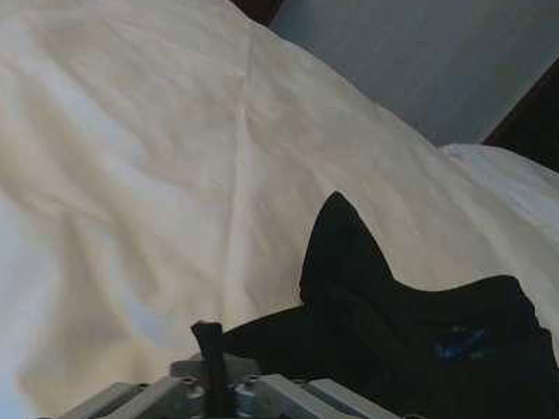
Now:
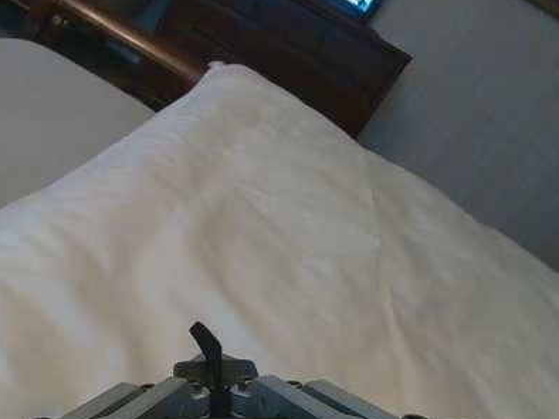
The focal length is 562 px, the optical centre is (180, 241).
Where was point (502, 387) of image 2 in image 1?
[345, 185]
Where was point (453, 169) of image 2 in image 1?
[356, 67]
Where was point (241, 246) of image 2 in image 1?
[99, 53]
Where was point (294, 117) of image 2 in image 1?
out of view
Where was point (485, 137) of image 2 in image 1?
[385, 34]
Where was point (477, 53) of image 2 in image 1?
out of view
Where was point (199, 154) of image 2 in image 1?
out of view
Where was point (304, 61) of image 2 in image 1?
out of view
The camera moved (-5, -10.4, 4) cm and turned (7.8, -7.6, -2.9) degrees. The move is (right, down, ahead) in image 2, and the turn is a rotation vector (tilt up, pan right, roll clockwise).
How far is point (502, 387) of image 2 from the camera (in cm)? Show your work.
Match in image 1: (345, 185)
Lens distortion: small
Corrected for the turn = (345, 185) rotated by (-7.8, 7.6, 2.9) degrees = (430, 272)
Disparity in y = 272 - 387 = -115 px
Pixels from centre = 272 - 241 = 31 px
Depth = (focal length * move down - pixels from centre * move ahead) / disparity = (562 * (-10.4) - 31 * 4) / (-115) = (-5844.8 - 124) / (-115) = -5968.8 / (-115) = 51.9 cm
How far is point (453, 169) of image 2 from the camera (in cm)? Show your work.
Match in image 1: (356, 67)
Lens distortion: small
Corrected for the turn = (356, 67) rotated by (-7.8, 7.6, 2.9) degrees = (442, 152)
Disparity in y = 152 - 169 = -17 px
Pixels from centre = 152 - 241 = -89 px
Depth = (focal length * move down - pixels from centre * move ahead) / disparity = (562 * (-10.4) - (-89) * 4) / (-17) = (-5844.8 - (-356)) / (-17) = -5488.8 / (-17) = 322.9 cm
